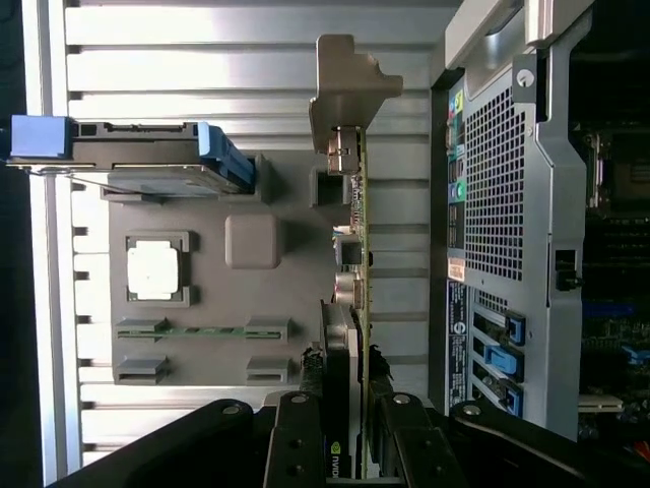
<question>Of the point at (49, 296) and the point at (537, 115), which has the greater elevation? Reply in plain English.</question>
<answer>Of the point at (49, 296) and the point at (537, 115), the point at (537, 115) is higher.</answer>
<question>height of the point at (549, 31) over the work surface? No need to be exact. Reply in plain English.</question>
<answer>The point at (549, 31) is 15 centimetres above the work surface.</answer>
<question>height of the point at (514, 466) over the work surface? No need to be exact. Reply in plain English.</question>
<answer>The point at (514, 466) is 26 centimetres above the work surface.</answer>
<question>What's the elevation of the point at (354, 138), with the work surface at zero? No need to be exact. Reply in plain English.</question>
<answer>Relative to the work surface, the height of the point at (354, 138) is 21 centimetres.</answer>
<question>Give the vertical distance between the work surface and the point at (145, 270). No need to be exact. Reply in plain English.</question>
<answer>The point at (145, 270) is 2 centimetres above the work surface.</answer>
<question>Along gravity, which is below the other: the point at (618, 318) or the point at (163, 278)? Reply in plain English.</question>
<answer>The one that's lower is the point at (618, 318).</answer>
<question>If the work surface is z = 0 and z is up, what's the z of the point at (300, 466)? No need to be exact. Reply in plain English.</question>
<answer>The point at (300, 466) is 27 centimetres above the work surface.</answer>
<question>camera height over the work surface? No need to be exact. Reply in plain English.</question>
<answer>The lens's height over the work surface is 35 centimetres.</answer>
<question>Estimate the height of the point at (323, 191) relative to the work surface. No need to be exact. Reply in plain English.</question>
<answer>Relative to the work surface, the height of the point at (323, 191) is 2 centimetres.</answer>
